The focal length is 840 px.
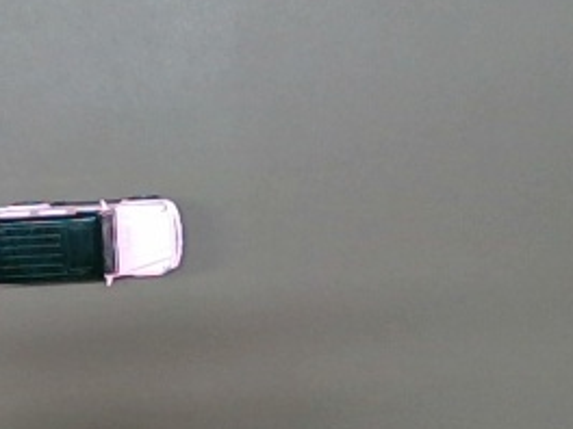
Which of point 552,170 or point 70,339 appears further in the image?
point 552,170

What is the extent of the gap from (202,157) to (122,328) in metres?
0.131

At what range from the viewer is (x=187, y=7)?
0.560 meters

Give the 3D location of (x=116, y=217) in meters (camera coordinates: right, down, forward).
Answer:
(-0.111, 0.002, 0.540)

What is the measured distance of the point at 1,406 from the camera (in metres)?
0.568

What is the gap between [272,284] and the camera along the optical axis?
1.932ft

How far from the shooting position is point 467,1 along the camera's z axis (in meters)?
0.588

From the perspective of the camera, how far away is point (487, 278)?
61.1 centimetres

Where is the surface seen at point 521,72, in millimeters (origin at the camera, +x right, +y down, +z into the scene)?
(155, -96, 599)

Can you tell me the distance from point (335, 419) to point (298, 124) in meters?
0.208

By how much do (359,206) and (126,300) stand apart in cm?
17.2

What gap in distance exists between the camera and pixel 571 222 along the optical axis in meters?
0.616

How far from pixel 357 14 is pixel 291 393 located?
264mm

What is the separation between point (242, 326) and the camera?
58.9cm

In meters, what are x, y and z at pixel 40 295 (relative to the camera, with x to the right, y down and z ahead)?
(-0.170, 0.057, 0.565)

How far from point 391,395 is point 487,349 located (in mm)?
73

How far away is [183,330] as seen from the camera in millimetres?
583

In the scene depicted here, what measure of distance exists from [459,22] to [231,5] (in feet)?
0.503

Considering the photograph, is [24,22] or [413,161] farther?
[413,161]

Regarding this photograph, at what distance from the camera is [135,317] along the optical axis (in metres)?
0.577

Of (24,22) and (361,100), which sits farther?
(361,100)
